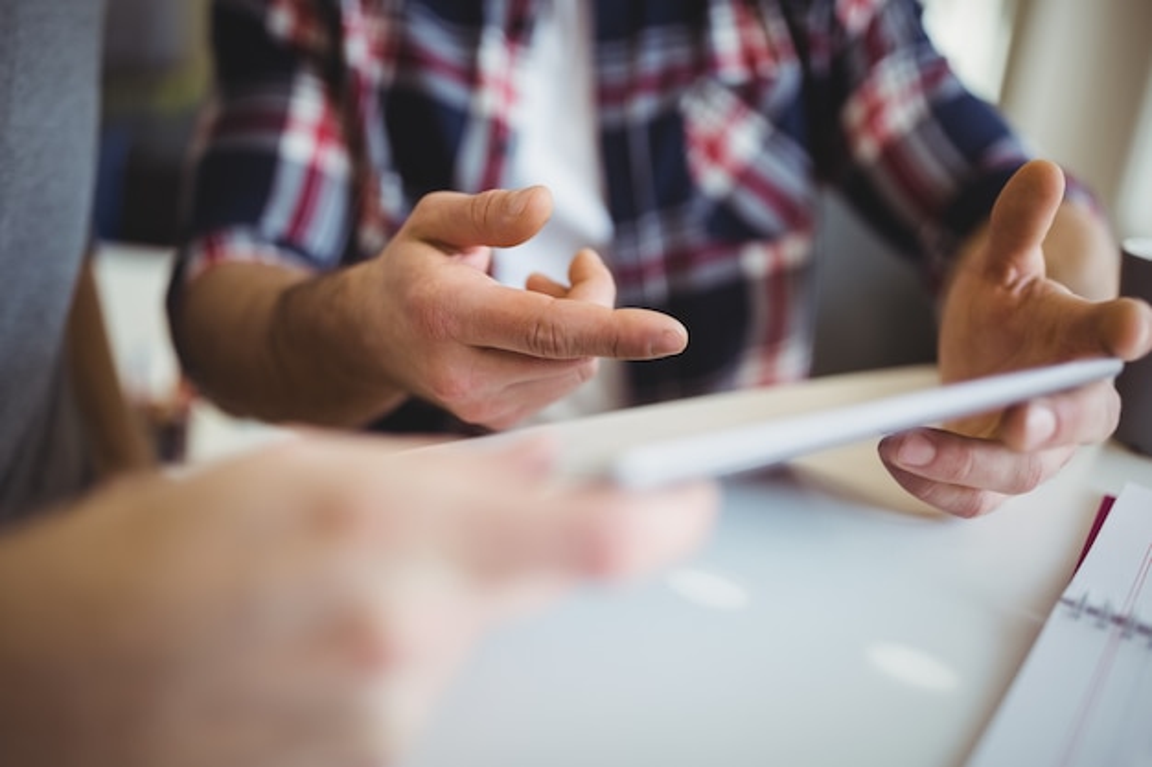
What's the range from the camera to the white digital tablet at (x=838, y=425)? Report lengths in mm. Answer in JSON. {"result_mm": 494}
